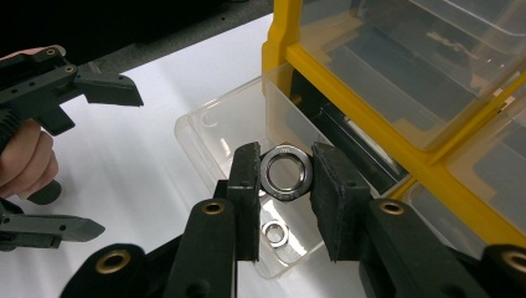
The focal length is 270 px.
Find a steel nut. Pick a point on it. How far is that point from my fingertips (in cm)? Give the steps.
Where the fingertips would meet: at (283, 169), depth ≈ 11.2 cm
Steel nut: at (287, 193), depth ≈ 8.7 cm
Ahead = object depth − fingertip depth = 8.7 − 11.2 = -2.5 cm
Right of the fingertips ≈ -0.1 cm
Down from the fingertips ≈ 0.6 cm
Straight-line distance = √(ahead² + right² + down²) = √((-2.5)² + (-0.1)² + 0.6²) = 2.6 cm
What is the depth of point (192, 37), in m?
1.22
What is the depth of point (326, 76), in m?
0.18
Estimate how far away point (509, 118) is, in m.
0.10
